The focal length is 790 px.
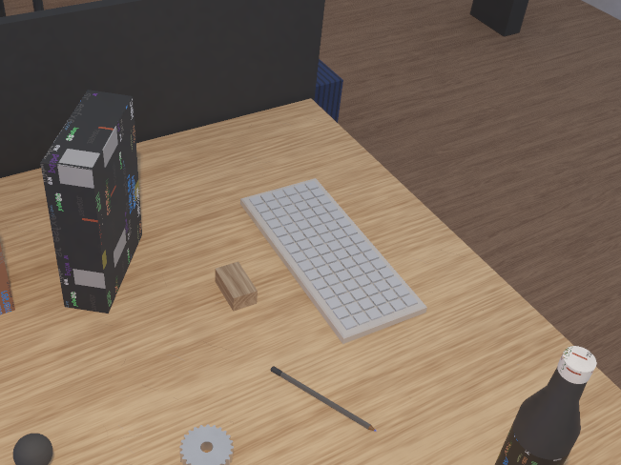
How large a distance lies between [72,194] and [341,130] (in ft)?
1.954

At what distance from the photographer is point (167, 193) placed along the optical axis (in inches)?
47.04

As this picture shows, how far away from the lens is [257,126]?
135.1cm

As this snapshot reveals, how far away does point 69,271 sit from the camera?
3.159 feet

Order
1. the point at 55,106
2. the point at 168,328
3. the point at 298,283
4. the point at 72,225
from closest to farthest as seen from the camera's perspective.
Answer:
the point at 72,225 < the point at 168,328 < the point at 298,283 < the point at 55,106

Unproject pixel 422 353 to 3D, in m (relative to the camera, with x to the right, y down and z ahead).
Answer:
(0.141, 0.154, 1.004)

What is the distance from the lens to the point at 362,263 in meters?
1.097

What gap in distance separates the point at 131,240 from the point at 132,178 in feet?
0.301

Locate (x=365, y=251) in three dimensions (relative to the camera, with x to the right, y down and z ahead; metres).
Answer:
(0.078, 0.026, 1.116)

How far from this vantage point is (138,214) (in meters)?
1.084

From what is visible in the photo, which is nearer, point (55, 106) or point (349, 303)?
point (349, 303)

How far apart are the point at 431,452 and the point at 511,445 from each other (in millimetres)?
127

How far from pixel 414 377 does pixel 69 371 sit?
415 millimetres

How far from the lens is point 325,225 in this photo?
1149 mm

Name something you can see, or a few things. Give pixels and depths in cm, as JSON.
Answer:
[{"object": "bottle", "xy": [541, 437], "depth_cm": 75.4}, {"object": "ball", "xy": [32, 453], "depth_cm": 81.0}, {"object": "gear", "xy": [209, 459], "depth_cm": 84.5}]

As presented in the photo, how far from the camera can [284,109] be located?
1399 millimetres

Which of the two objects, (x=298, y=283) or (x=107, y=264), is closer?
(x=107, y=264)

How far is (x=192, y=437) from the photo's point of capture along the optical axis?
0.863m
